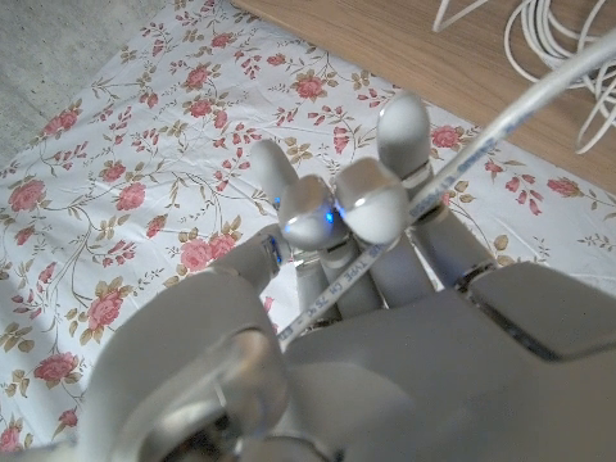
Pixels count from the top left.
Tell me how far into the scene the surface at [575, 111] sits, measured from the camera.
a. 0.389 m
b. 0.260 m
a
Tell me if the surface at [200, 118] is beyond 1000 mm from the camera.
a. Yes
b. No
b
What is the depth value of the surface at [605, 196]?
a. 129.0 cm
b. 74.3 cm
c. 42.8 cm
c
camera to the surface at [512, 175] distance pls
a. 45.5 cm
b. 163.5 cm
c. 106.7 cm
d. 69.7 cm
a
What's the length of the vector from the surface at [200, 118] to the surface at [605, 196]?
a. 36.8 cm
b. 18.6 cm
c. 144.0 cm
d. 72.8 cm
d
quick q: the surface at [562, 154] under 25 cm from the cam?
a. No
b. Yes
a
